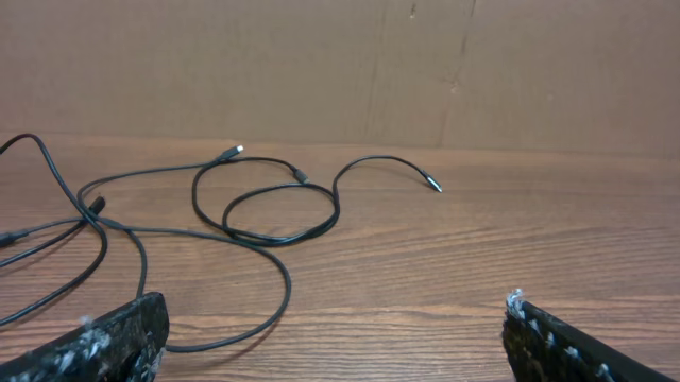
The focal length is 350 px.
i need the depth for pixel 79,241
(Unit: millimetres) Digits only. 346
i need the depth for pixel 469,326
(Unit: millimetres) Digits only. 300
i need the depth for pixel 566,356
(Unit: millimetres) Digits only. 70
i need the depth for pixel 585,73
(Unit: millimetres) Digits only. 624
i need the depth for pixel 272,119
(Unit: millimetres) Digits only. 596
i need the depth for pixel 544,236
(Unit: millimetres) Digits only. 431
